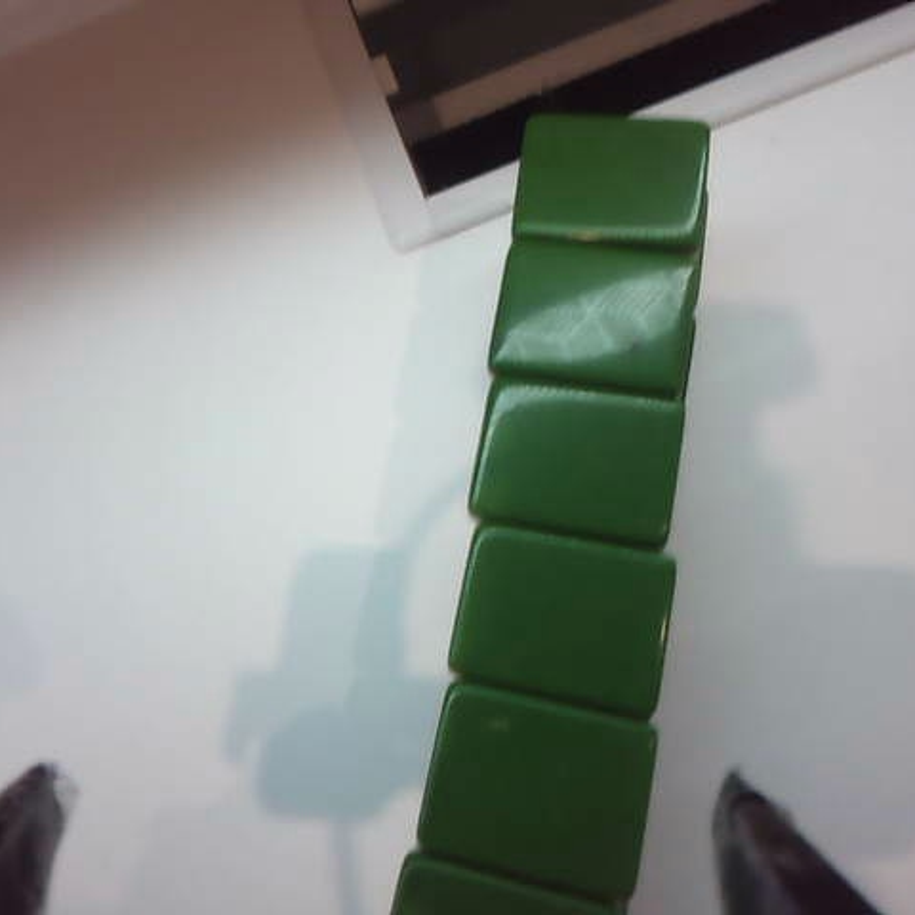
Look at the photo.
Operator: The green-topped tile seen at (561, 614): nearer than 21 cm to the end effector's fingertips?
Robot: Yep.
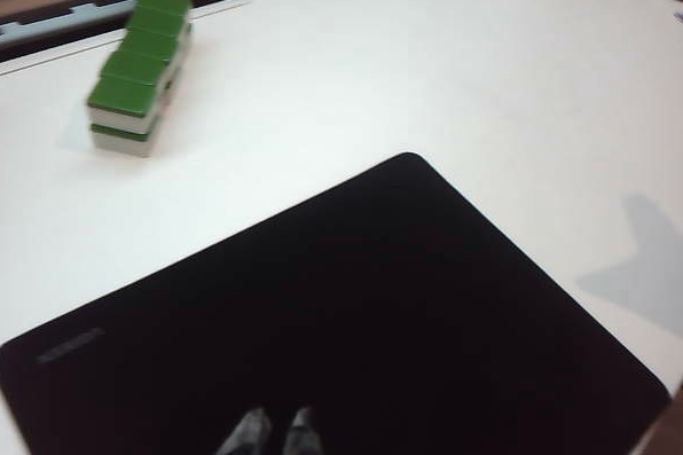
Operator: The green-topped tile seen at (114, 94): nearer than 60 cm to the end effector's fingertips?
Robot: Yep.
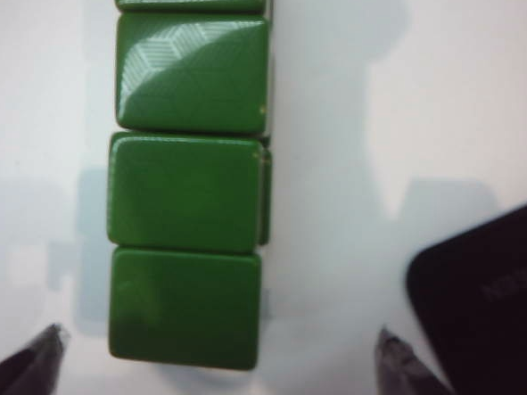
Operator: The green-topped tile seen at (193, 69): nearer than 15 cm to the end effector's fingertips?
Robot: Yep.
